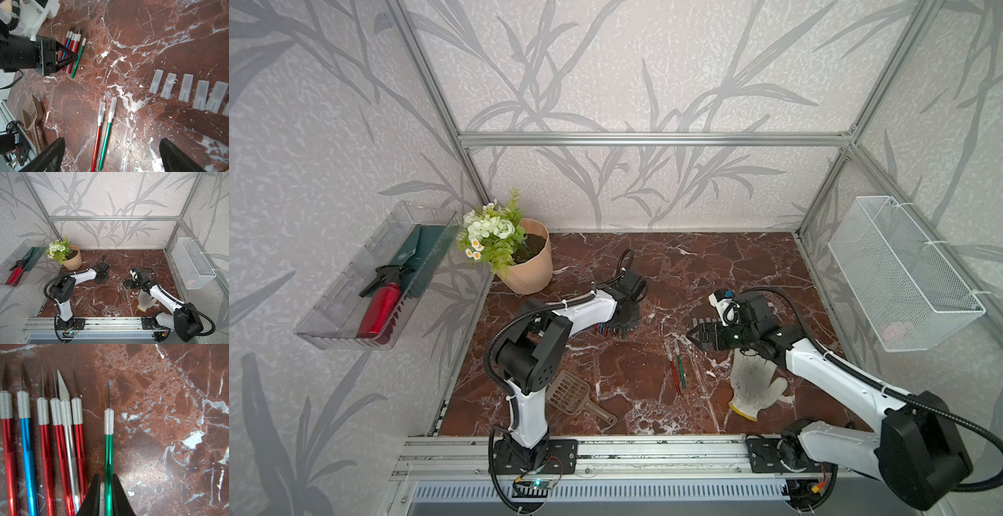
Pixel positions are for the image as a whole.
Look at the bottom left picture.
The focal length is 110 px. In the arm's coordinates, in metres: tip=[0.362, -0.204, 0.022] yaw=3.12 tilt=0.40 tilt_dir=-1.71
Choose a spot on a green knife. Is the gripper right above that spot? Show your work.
Green knife: at (109, 449)
Spot straight below the gripper: (105, 475)
Offset right in the image ≈ 0.003 m
Offset up in the image ≈ 0.024 m
Image right, in the arm's axes = (cos(yaw), sin(yaw)) = (cos(3.12), sin(3.12)) = (-1.000, 0.022)
Image up, in the arm's axes = (-sin(yaw), cos(yaw)) = (-0.022, -1.000)
Move = offset right * image right + offset up * image up = 0.003 * (-1.000, 0.022) + 0.024 * (-0.022, -1.000) = (-0.004, -0.024) m
Goal = tip + move = (0.362, -0.204) + (-0.004, -0.024) = (0.358, -0.228) m
Length of the move = sqrt((-0.004)^2 + (-0.024)^2) = 0.024 m
Lined up (within 0.02 m)? 0.024 >= 0.02, so no
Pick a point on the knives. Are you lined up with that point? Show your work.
Knives: at (45, 446)
Spot straight below the gripper: (105, 475)
Offset right in the image ≈ -0.052 m
Offset up in the image ≈ 0.027 m
Image right, in the arm's axes = (cos(yaw), sin(yaw)) = (cos(3.12), sin(3.12)) = (-1.000, 0.022)
Image up, in the arm's axes = (-sin(yaw), cos(yaw)) = (-0.022, -1.000)
Move = offset right * image right + offset up * image up = -0.052 * (-1.000, 0.022) + 0.027 * (-0.022, -1.000) = (0.051, -0.028) m
Goal = tip + move = (0.362, -0.204) + (0.051, -0.028) = (0.413, -0.232) m
Length of the move = sqrt(0.051^2 + (-0.028)^2) = 0.058 m
Lined up (within 0.02 m)? 0.058 >= 0.02, so no
